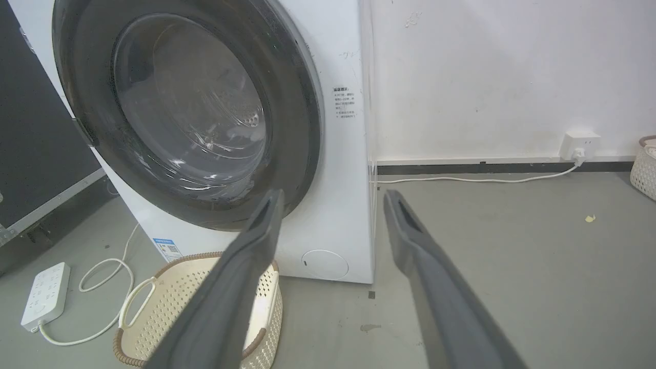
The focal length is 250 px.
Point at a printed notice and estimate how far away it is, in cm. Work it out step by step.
Location: (342, 94)
Opposite edges: (344, 86), (345, 117)
Span in pixels = sqrt((345 - 344)^2 + (117 - 86)^2) = 31 px
Real span ≈ 4.5 cm
Depth = focal length * real span / span in pixels = 250 * 4.5 / 31 = 36.3 cm
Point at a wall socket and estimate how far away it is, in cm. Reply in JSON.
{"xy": [584, 140], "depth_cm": 79.8}
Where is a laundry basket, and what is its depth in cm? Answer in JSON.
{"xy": [176, 281], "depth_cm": 60.1}
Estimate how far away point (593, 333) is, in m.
0.469
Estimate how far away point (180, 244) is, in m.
0.680
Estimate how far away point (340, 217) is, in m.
0.509
